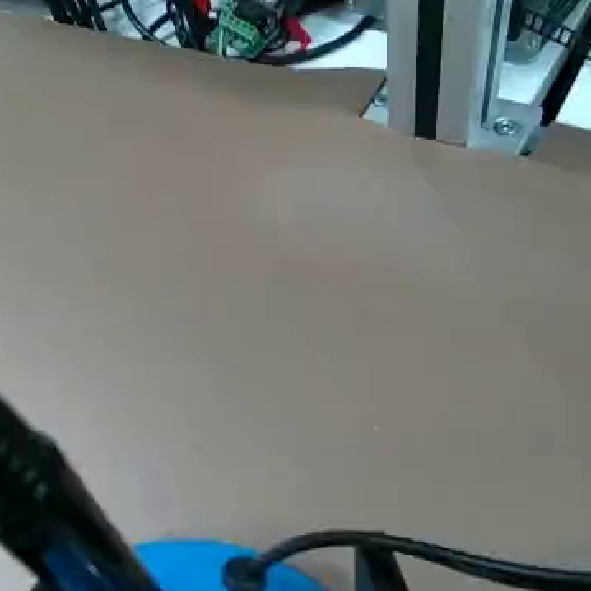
The alignment correction needed for the thin black gooseneck stem located at column 496, row 563 in the gripper's frame is 7.5 cm to the right and 1.8 cm down.
